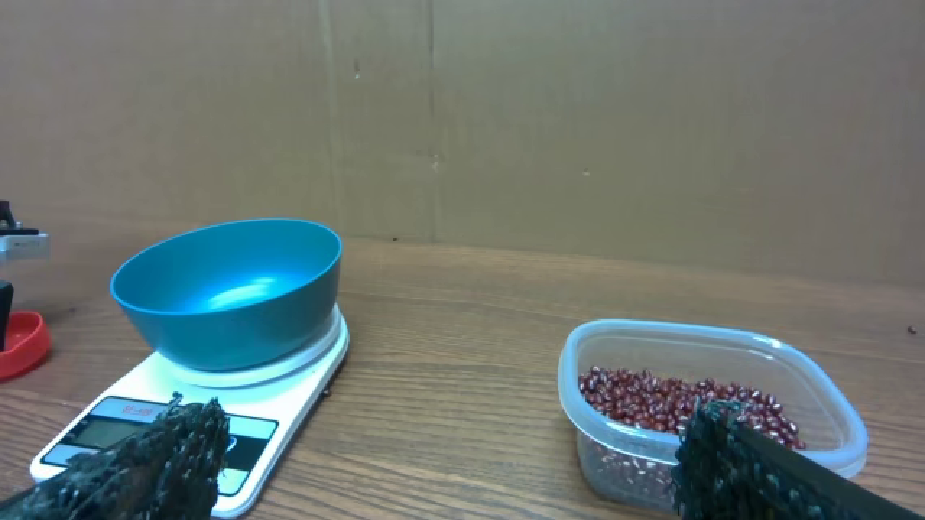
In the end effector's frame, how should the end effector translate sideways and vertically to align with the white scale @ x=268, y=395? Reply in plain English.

Aligning the claw with the white scale @ x=268, y=395 in the end effector's frame takes 14.0 centimetres to the left and 16.2 centimetres down.

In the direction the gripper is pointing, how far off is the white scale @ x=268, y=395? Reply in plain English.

19.6 centimetres.

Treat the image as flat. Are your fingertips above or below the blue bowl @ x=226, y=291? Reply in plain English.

In the image, the fingertips are below the blue bowl @ x=226, y=291.

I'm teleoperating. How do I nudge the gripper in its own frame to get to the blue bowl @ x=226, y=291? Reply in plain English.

Using the gripper's own axes, the move from the fingertips to the blue bowl @ x=226, y=291 is 21.7 centimetres to the left, 13.7 centimetres down and 30.7 centimetres forward.

